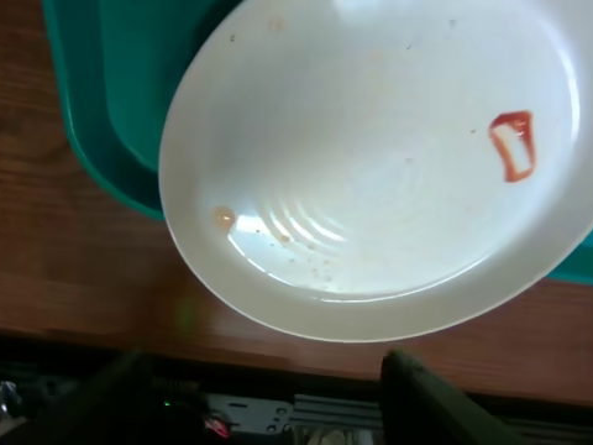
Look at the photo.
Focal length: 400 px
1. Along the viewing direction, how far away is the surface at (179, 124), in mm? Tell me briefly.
The surface at (179, 124) has a depth from the camera of 147 mm.
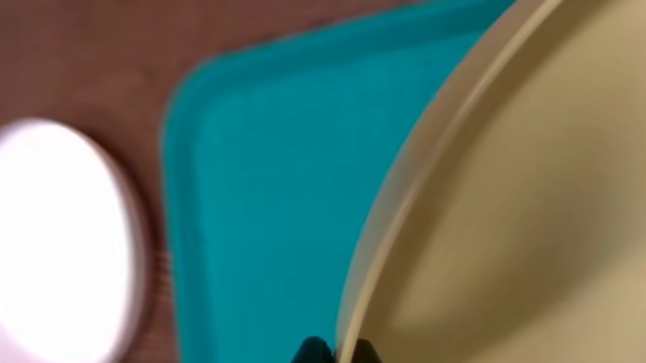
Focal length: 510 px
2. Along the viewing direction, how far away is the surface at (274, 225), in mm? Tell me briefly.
The surface at (274, 225) has a depth from the camera of 293 mm.
